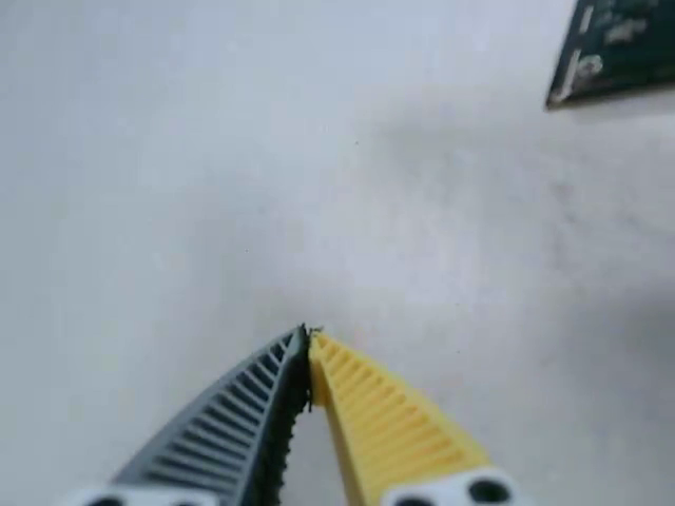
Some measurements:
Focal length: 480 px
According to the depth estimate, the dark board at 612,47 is 7 inches from the camera.
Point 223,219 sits 9 inches from the camera.
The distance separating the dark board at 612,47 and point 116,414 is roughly 10 inches.
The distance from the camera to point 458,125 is 8 inches.
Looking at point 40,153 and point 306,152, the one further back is point 40,153.
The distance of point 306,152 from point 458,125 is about 3 inches.
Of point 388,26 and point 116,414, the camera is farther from point 388,26.
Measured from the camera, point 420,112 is 8 inches away.
